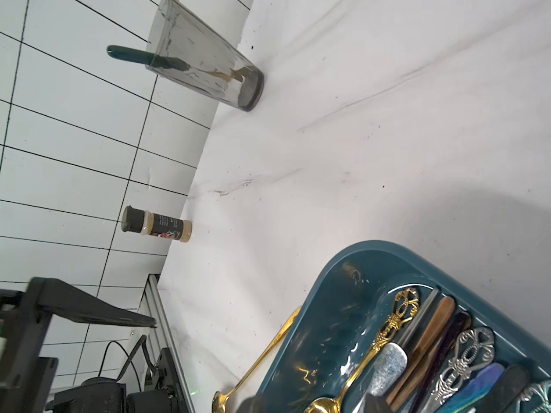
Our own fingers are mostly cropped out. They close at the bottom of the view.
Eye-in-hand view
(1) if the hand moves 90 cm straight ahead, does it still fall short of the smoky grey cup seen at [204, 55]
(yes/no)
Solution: no
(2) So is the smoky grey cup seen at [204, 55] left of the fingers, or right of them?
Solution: left
